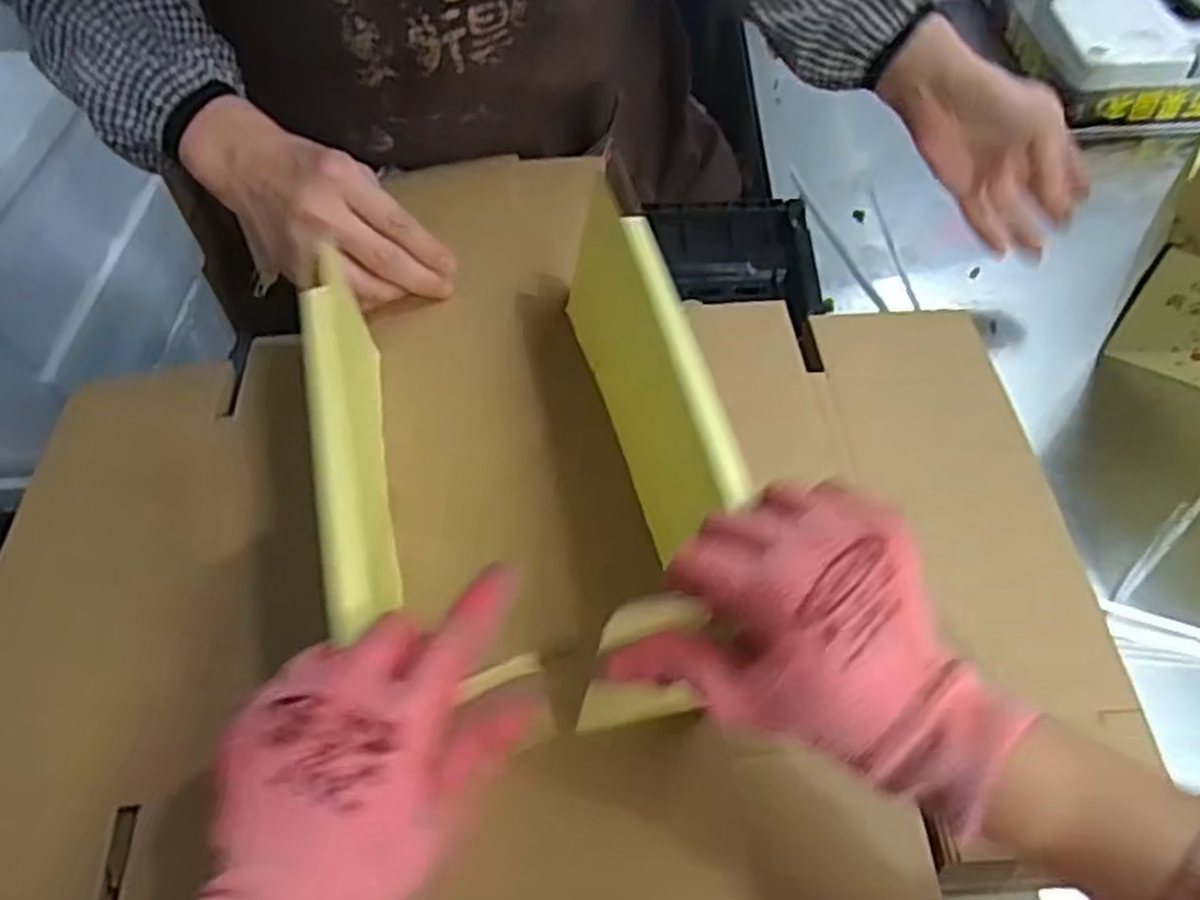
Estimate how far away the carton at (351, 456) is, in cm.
40.7
